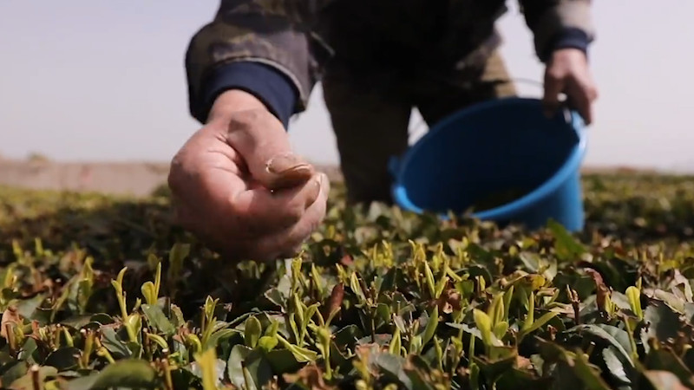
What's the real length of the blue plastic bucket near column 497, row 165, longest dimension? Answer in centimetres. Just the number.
29.8
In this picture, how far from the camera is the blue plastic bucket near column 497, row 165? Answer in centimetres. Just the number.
160.8
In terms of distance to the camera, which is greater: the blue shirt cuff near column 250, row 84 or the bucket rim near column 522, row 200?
bucket rim
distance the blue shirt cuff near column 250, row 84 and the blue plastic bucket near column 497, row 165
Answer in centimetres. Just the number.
67.1
